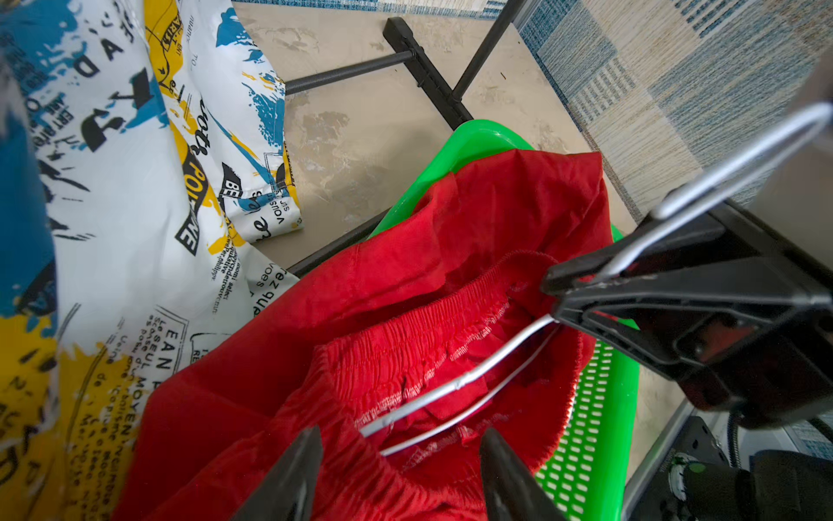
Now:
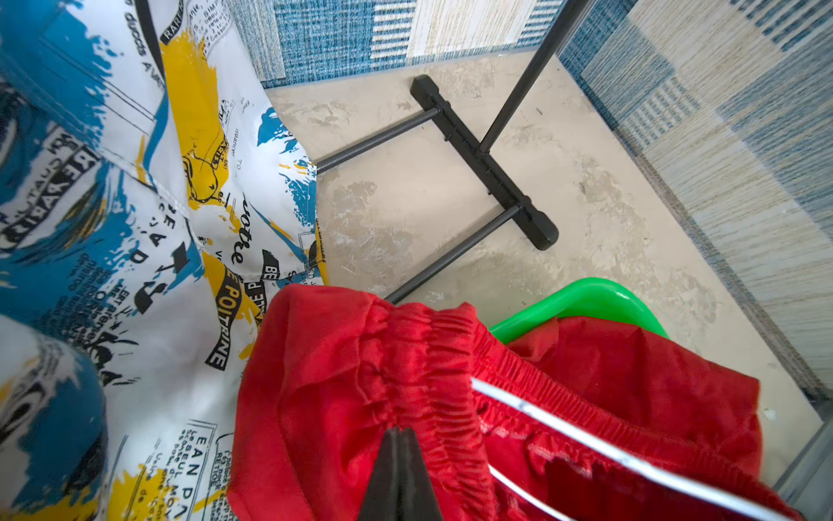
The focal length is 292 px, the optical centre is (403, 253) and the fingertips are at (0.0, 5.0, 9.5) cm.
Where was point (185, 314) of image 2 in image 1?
[148, 168]
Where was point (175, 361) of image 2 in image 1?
[139, 223]
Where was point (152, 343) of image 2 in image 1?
[108, 195]
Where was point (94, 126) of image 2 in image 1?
out of view
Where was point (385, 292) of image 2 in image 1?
[359, 222]
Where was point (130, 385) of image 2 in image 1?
[80, 242]
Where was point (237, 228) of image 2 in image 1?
[193, 129]
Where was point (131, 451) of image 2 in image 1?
[85, 324]
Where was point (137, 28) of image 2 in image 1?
out of view
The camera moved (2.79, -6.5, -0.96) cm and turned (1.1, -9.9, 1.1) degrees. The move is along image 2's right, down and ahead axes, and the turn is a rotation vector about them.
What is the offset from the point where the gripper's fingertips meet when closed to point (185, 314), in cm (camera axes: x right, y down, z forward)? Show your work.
In image 1: (148, 168)
Lens distortion: small
With the camera's turn undone = (148, 168) rotated by (-1.1, 9.9, -1.1) degrees = (226, 188)
Shift in y = 188 - 314 = -126 px
Pixels from centre = 188 - 253 = -65 px
Depth = (focal length * move down - pixels from centre * move ahead) / shift = (292 * (-6.5) - (-65) * (-0.96)) / (-126) = (-1898 - 62.4) / (-126) = -1960.4 / (-126) = 15.6 cm
Right of the camera ~ -11.6 cm
Down from the camera ~ 3.1 cm
Offset = (right, down, depth) - fingertips = (-11.6, 3.1, 15.6) - (0.0, 5.0, 9.5) = (-11.6, -1.9, 6.1) cm
Would closing now pinch that exact spot? no
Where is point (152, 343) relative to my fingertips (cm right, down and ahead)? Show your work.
In image 1: (108, 195)
Lens distortion: small
With the camera's turn undone = (108, 195) rotated by (-1.1, 9.9, -1.1) degrees = (195, 213)
Shift in y = 213 - 343 = -130 px
Pixels from centre = 213 - 253 = -40 px
Depth = (focal length * move down - pixels from centre * move ahead) / shift = (292 * (-6.5) - (-40) * (-0.96)) / (-130) = (-1898 - 38.4) / (-130) = -1936.4 / (-130) = 14.9 cm
Right of the camera ~ -12.8 cm
Down from the camera ~ 4.3 cm
Offset = (right, down, depth) - fingertips = (-12.8, 4.3, 14.9) - (0.0, 5.0, 9.5) = (-12.8, -0.7, 5.4) cm
Would closing now pinch that exact spot? no
